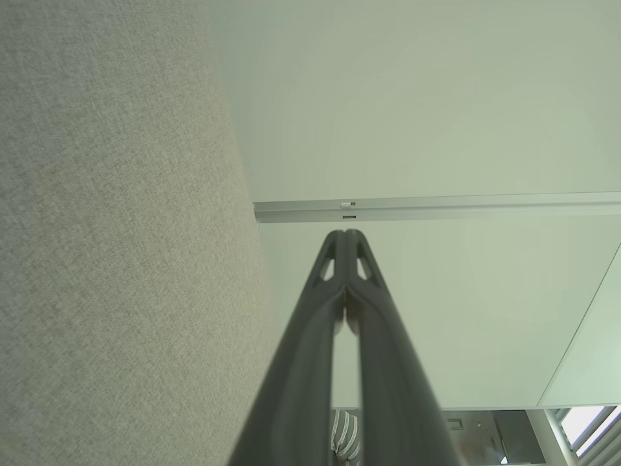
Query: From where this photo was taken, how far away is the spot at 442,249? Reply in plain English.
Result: The camera is 69.4 cm from the spot at 442,249.
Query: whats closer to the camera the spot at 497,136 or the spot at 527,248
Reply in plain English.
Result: Closer: the spot at 497,136
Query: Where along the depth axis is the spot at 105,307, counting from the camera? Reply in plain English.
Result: Maybe 17.9 cm.
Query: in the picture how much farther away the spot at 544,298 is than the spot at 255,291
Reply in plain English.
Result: Roughly 31.9 cm.
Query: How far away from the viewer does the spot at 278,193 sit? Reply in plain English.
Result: The spot at 278,193 sits about 68.1 cm away.
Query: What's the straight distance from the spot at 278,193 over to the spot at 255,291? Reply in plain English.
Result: Just about 31.4 cm.
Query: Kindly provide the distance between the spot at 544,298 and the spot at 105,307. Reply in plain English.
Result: About 88.8 cm, straight-line.
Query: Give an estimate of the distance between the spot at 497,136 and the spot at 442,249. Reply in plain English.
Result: I'd say 26.7 cm.
